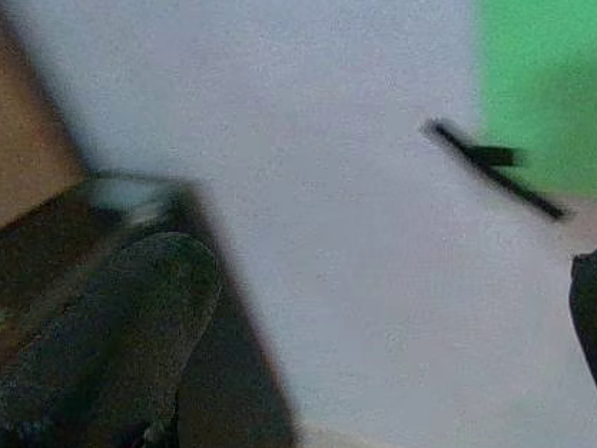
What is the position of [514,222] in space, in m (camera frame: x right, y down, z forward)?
(0.182, -0.001, 0.478)

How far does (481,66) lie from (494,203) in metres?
0.121

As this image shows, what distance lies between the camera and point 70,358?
0.218 feet

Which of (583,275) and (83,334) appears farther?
(583,275)

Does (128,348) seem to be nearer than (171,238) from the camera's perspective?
Yes

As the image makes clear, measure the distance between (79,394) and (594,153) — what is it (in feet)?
1.392

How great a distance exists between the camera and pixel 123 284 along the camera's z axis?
8.2 cm

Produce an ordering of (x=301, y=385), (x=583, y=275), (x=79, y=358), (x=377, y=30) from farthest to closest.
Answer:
(x=301, y=385) > (x=377, y=30) > (x=583, y=275) > (x=79, y=358)

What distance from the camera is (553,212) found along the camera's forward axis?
446 millimetres

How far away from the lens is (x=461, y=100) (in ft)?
1.423

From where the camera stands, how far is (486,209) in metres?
0.483

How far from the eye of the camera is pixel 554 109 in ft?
1.320

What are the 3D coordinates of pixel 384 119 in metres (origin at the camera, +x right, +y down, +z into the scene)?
(0.071, -0.086, 0.478)

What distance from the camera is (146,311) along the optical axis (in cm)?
7.7

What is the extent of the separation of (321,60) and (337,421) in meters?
0.556

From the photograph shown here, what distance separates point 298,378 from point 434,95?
50.1 cm

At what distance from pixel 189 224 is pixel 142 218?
2.03 inches

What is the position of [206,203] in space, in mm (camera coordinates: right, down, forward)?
(-102, -22, 666)

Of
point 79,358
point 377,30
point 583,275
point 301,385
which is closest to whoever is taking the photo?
point 79,358

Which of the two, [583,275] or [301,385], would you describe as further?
[301,385]

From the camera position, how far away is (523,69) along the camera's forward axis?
39.6cm

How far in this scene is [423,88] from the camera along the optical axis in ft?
1.454

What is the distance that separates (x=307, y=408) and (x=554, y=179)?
548mm
